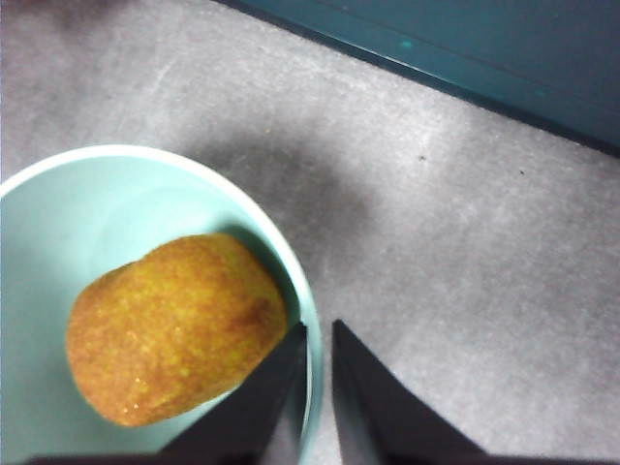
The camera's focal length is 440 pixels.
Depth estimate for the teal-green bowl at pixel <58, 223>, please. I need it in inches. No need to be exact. 5 inches.
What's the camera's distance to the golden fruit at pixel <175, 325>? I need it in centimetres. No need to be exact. 12 centimetres.
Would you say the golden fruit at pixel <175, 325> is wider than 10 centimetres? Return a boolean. False
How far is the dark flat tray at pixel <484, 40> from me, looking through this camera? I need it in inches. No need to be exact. 6 inches.
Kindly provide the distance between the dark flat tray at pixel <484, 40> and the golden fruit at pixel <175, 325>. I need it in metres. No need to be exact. 0.14 metres.
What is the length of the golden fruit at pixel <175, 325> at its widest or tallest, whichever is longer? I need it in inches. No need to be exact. 3 inches.
